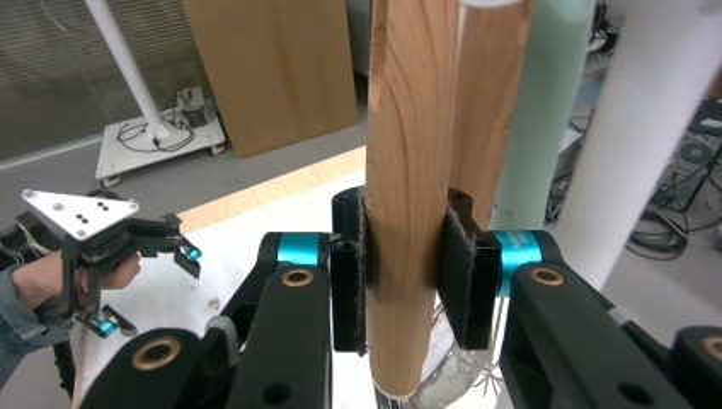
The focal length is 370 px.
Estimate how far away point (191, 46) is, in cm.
226.8
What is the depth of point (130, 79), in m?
1.95
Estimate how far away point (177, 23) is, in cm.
216.7
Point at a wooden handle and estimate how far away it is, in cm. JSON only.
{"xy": [414, 29], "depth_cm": 7.2}
